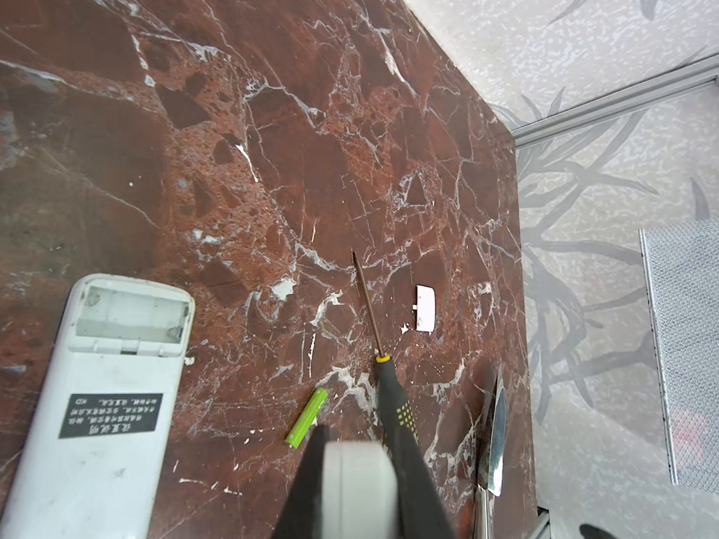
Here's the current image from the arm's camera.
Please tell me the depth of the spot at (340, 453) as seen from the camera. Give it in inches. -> 2.9 inches
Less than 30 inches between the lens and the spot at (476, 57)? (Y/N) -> Y
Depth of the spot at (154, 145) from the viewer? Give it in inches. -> 7.8 inches
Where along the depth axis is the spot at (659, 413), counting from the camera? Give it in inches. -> 21.2 inches
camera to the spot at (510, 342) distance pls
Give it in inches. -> 22.7 inches
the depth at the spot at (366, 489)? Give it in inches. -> 2.8 inches
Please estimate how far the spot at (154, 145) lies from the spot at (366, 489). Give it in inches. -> 8.3 inches
